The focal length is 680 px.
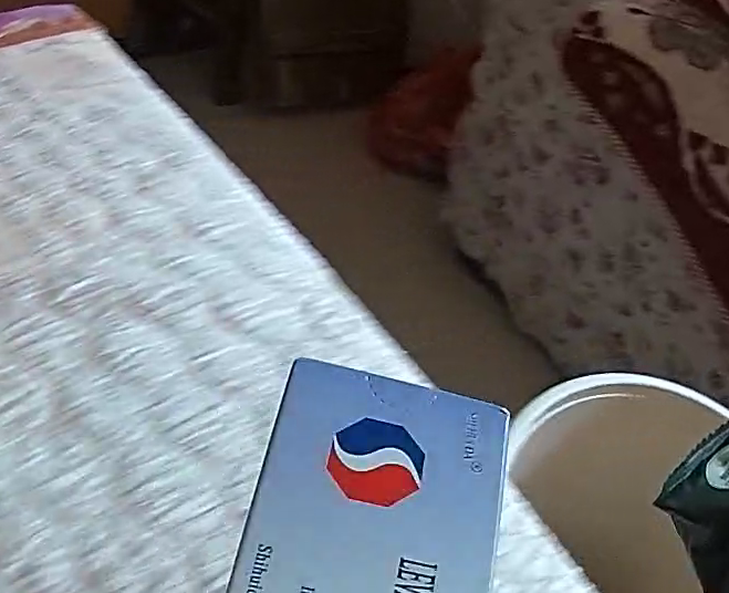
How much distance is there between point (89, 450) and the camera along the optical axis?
0.229m

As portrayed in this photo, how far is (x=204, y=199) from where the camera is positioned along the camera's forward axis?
361mm

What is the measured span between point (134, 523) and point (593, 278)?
2.390 feet

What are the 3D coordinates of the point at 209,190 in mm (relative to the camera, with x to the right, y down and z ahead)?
(-84, -61, 370)

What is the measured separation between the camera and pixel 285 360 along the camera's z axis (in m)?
0.280

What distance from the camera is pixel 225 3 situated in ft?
4.331

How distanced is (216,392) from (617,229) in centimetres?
63.1

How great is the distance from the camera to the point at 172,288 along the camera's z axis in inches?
11.87

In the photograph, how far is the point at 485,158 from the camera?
0.967 m

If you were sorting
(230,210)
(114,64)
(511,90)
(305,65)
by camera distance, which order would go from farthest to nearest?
(305,65), (511,90), (114,64), (230,210)

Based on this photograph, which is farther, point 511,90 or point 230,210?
point 511,90

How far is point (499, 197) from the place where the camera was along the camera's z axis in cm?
96.4

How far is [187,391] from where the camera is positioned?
0.258 metres

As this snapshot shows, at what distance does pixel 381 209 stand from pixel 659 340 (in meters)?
0.587

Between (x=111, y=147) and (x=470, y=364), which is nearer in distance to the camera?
(x=111, y=147)

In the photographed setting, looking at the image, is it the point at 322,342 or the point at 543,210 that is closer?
the point at 322,342

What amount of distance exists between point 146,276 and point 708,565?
0.259 metres

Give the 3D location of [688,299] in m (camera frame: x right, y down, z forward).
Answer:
(0.353, -0.012, 0.688)

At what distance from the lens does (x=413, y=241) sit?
1139mm

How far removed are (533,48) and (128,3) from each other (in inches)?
35.53

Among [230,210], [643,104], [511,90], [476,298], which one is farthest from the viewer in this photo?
[476,298]

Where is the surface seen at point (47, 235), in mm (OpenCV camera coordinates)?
(-160, -38, 322)

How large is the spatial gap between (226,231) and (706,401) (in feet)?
1.105
